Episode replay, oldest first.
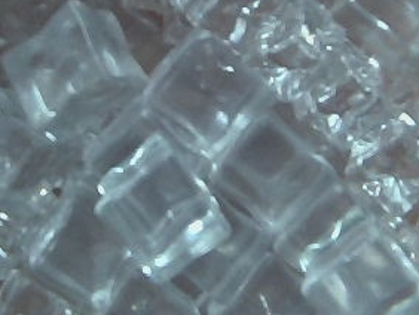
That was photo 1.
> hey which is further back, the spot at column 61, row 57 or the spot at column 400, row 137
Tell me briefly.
The spot at column 400, row 137.
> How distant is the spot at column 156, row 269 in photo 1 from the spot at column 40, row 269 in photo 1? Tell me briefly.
About 0.029 m apart.
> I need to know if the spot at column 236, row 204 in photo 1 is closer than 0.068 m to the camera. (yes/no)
no
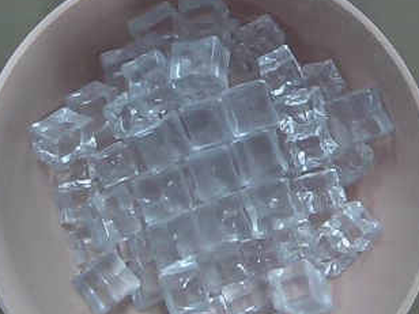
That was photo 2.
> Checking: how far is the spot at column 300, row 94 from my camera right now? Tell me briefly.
0.310 m.
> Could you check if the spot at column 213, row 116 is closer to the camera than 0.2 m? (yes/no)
no
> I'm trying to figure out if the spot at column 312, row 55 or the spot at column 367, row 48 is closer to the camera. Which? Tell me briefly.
Should be the spot at column 367, row 48.
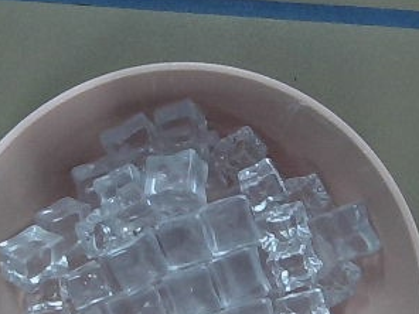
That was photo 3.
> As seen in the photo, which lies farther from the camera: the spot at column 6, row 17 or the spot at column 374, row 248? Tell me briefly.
Farther: the spot at column 6, row 17
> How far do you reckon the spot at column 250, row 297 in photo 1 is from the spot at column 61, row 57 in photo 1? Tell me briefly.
~0.075 m
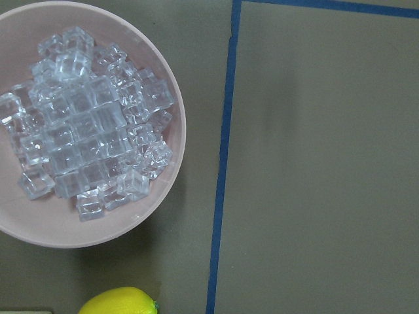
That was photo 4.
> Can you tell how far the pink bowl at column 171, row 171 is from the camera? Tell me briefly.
It's roughly 0.268 m from the lens.
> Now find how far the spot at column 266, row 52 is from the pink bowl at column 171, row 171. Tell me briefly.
Roughly 0.178 m in a straight line.
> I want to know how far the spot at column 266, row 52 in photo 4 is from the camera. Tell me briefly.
Looks like 0.340 m.
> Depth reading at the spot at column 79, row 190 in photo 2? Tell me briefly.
Somewhere near 0.327 m.
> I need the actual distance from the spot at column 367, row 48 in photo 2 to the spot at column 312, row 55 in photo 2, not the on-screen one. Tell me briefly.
Roughly 0.046 m in a straight line.
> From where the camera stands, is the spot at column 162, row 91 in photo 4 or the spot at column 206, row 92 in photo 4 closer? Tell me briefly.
The closer one is the spot at column 162, row 91 in photo 4.
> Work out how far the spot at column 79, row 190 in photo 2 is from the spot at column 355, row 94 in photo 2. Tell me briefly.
Straight line: 0.148 m.
